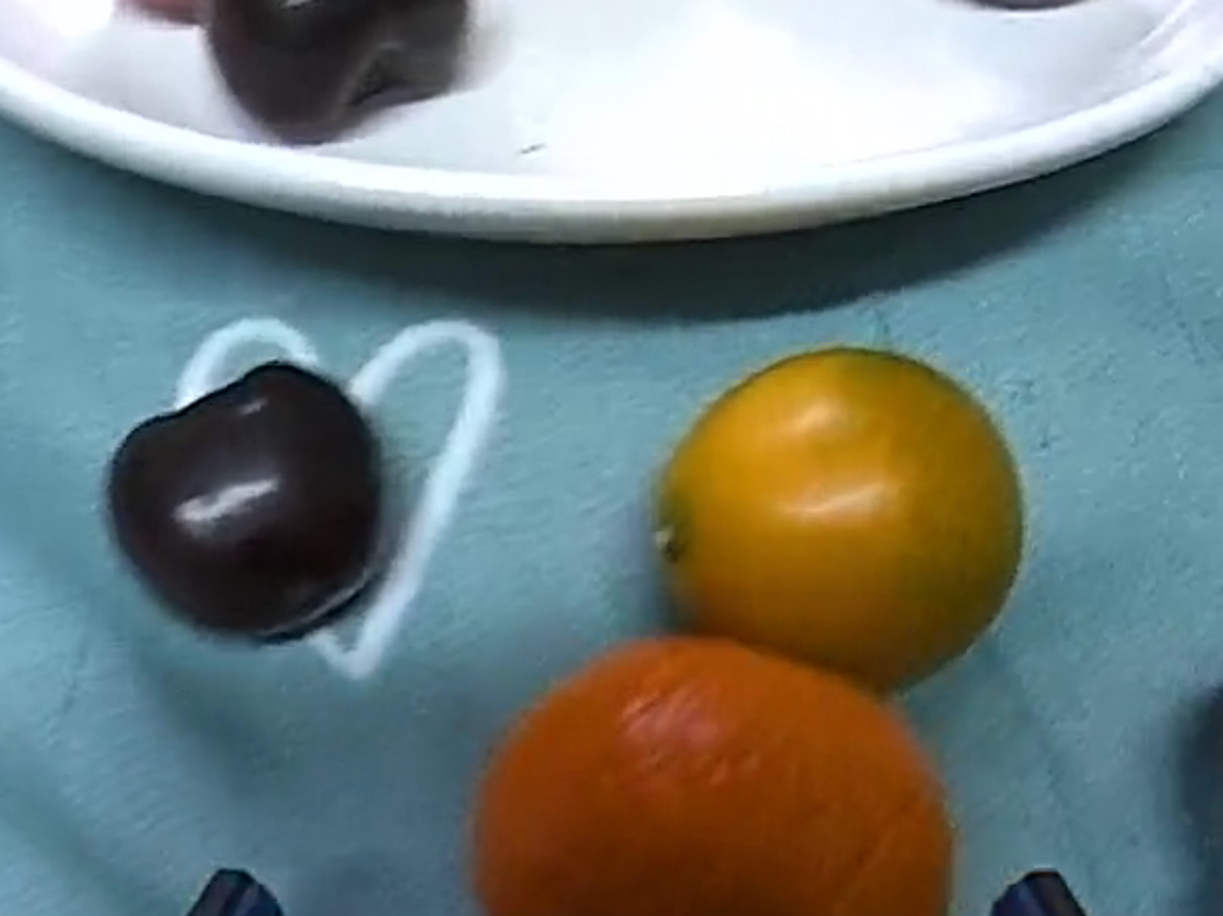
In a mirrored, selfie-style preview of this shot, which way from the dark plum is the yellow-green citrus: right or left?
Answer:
left
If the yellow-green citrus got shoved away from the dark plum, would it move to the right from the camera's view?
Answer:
yes
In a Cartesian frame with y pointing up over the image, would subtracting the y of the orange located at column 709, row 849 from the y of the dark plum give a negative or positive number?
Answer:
positive
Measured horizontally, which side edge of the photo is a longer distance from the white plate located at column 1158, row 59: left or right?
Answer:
left
